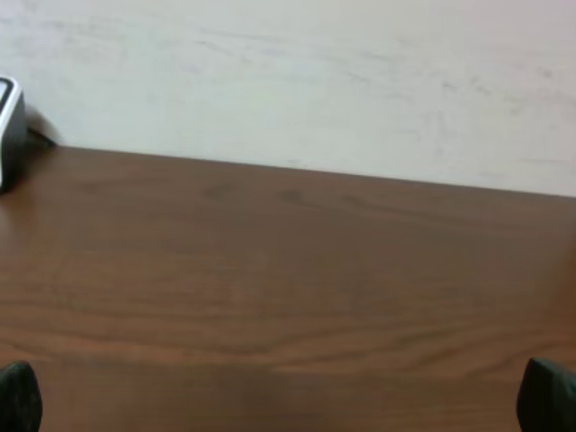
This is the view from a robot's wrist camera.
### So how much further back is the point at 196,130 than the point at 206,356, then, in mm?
The gap is 270 mm.

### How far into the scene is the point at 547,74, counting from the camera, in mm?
Roughly 605 mm.

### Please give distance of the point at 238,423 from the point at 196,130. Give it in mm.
My estimate is 398 mm.

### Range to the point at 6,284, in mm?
I'd say 351 mm.

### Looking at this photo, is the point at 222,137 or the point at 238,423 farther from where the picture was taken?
My answer is the point at 222,137.

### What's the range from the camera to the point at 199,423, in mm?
It's roughly 274 mm from the lens.

